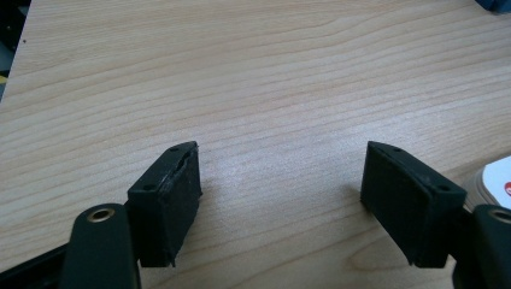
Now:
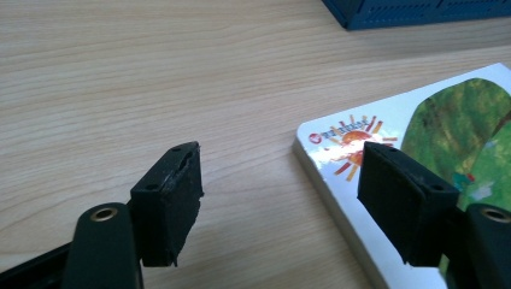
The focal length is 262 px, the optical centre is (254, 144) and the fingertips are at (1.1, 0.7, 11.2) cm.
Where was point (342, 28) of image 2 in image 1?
[487, 11]
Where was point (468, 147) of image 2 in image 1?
out of view
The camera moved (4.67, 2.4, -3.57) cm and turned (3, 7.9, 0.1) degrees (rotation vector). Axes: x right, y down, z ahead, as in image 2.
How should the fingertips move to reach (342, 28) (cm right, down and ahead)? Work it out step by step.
In image 1: (487, 11)
Lens distortion: small
Corrected for the turn = (487, 11) rotated by (-3, -7.9, -0.1) degrees = (425, 40)
Shift in x = 425 - 342 = 83 px
Pixels from centre = 425 - 254 = 171 px
Depth = (focal length * move right - pixels from centre * move ahead) / shift = (262 * 4.67 - 171 * (-3.57)) / 83 = (1223.54 - (-610.47)) / 83 = 1834.01 / 83 = 22.1 cm
Right of the camera = (x - centre x) * depth / focal length = (342 - 254) * 22.1 / 262 = 7.4 cm
Down from the camera = (y - centre y) * depth / focal length = (28 - 144) * 22.1 / 262 = -9.8 cm
Offset = (right, down, depth) - fingertips = (7.4, -9.8, 22.1) - (1.1, 0.7, 11.2) = (6.3, -10.5, 10.9) cm
Would closing now pinch that exact spot? no
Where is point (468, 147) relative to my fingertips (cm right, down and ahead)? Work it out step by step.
In image 1: out of view, so can't triangulate
Depth: about 15.3 cm
Right of the camera: about 12.7 cm
Down from the camera: about 0.2 cm
Offset = (right, down, depth) - fingertips = (12.7, 0.2, 15.3) - (1.1, 0.7, 11.2) = (11.6, -0.5, 4.1) cm
Would closing now pinch that exact spot? no
